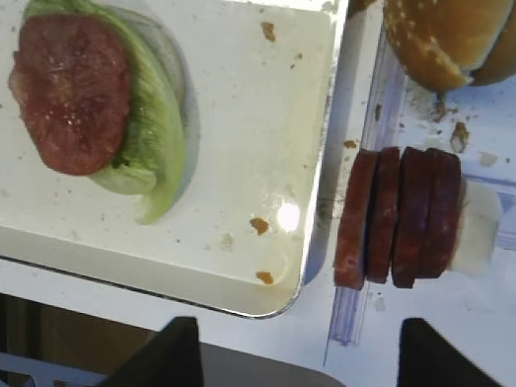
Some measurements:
Scanning the photo from top to bottom, which of the patty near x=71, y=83 or the lettuce would you reach first? Format: JSON

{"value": "the patty"}

Going to the lettuce and then back again, does the gripper move leftward first, in the camera's view? Format: JSON

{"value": "yes"}

If the photo were a map with north at the top, would the patty be north of the lettuce? Format: JSON

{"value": "yes"}

If you covered the half of the photo that does show the lettuce, which half would stay visible, left or right? Format: JSON

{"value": "right"}

